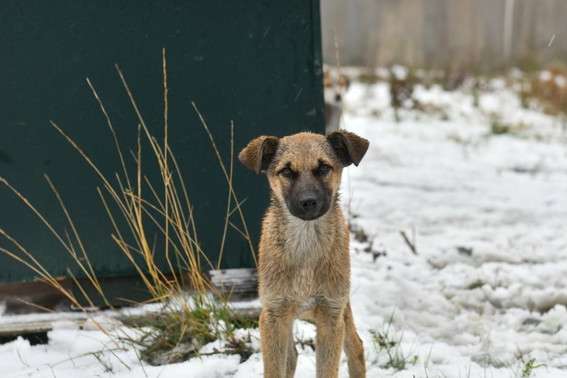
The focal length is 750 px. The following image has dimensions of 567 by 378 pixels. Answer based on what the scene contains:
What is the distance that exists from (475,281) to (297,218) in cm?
230

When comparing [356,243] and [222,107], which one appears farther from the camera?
[356,243]

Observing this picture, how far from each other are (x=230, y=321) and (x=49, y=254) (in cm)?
106

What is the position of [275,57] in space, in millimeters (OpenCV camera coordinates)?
(-43, -693, 3996)

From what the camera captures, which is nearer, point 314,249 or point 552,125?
point 314,249

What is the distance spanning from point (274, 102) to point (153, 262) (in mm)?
1055

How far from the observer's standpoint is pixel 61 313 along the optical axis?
4053mm

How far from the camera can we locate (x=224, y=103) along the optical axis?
158 inches

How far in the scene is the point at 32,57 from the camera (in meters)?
3.83

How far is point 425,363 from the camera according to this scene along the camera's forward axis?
11.1 feet

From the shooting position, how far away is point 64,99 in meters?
3.89

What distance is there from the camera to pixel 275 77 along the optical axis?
4011mm

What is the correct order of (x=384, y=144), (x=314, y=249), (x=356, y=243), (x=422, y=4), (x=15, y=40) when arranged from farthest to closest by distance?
(x=422, y=4)
(x=384, y=144)
(x=356, y=243)
(x=15, y=40)
(x=314, y=249)

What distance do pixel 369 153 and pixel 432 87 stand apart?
353cm

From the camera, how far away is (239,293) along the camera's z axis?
13.7ft

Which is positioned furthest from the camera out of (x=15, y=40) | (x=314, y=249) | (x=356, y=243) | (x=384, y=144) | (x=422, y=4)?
(x=422, y=4)

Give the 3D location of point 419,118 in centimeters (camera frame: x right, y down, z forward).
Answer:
(183, -95, 1014)

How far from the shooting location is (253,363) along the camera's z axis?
340cm

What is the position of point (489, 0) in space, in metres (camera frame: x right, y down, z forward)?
(3.55, -3.24, 12.99)

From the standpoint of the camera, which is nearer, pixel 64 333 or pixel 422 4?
pixel 64 333

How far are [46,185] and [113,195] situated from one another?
0.35m

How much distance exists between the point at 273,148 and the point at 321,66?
4.32 ft

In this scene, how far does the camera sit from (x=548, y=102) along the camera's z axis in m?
9.82
